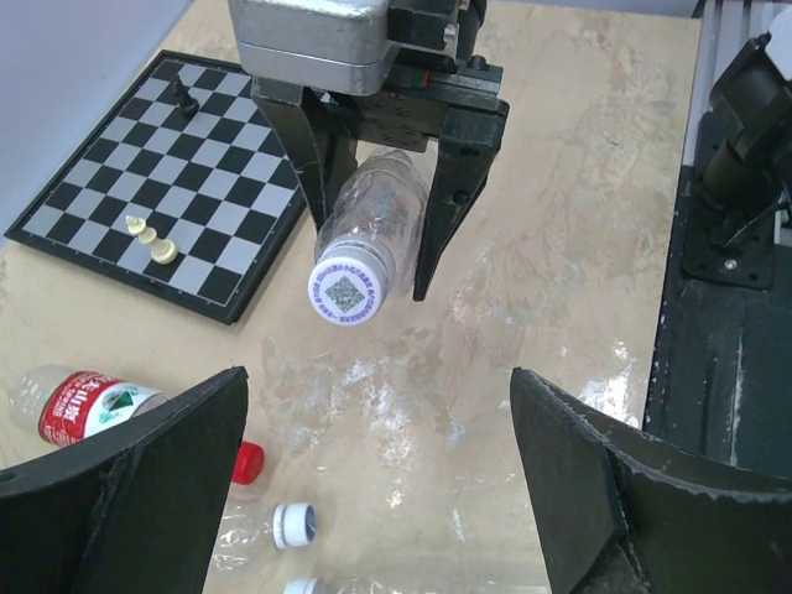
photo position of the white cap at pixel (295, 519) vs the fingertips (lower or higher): Lower.
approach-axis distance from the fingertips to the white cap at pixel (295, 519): 3 cm.
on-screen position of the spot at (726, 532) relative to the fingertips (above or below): Below.
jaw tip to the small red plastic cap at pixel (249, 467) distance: 27 cm.
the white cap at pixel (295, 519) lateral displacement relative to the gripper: Left: 7 cm.
